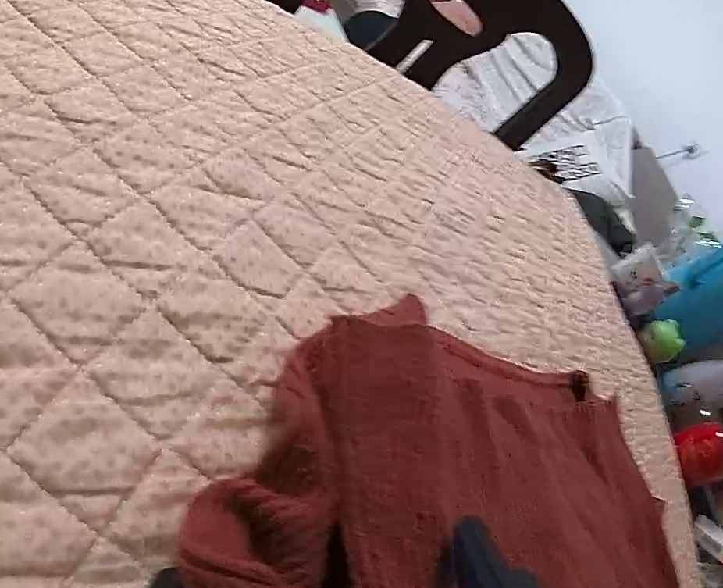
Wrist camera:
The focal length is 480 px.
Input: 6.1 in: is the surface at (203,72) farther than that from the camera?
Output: Yep.
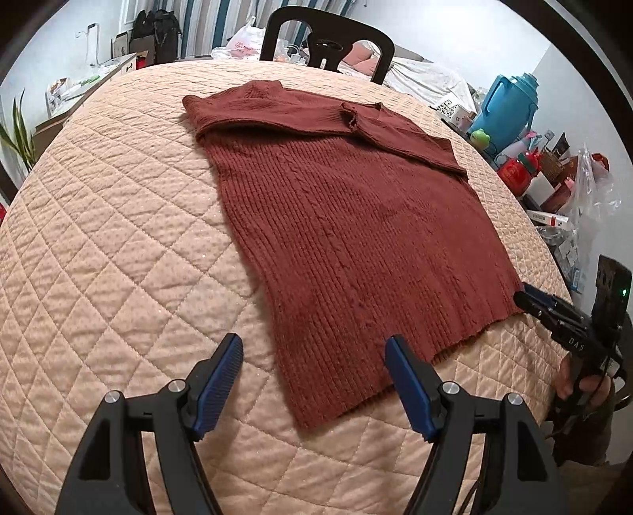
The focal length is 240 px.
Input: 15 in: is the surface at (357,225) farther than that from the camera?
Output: Nope.
